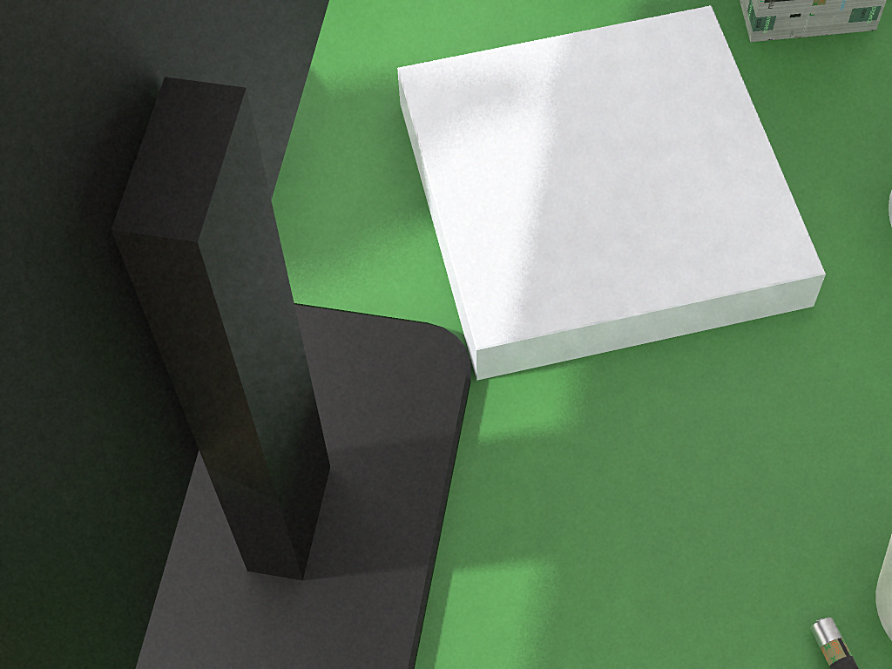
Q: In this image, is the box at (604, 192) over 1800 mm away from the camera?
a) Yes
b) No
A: b) No
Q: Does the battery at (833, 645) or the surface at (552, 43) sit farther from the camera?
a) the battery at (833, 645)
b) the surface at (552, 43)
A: b) the surface at (552, 43)
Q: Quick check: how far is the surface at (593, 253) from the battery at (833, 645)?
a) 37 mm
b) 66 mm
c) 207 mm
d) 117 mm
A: c) 207 mm
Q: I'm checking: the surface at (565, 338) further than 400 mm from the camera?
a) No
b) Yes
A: b) Yes
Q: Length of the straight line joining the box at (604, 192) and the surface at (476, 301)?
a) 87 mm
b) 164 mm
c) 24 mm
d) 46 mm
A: a) 87 mm
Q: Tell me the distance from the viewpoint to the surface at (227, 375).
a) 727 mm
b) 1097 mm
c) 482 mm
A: c) 482 mm
